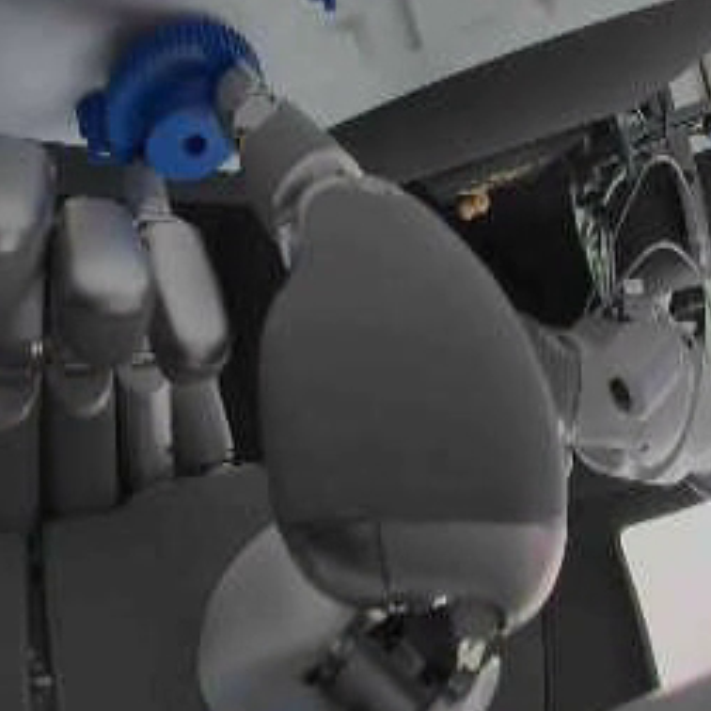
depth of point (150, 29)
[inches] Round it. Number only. 3
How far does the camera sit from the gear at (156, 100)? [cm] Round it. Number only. 10
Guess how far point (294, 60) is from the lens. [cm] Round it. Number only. 14
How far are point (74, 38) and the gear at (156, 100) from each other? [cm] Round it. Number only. 3
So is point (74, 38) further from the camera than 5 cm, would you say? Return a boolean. true
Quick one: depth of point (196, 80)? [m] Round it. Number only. 0.10
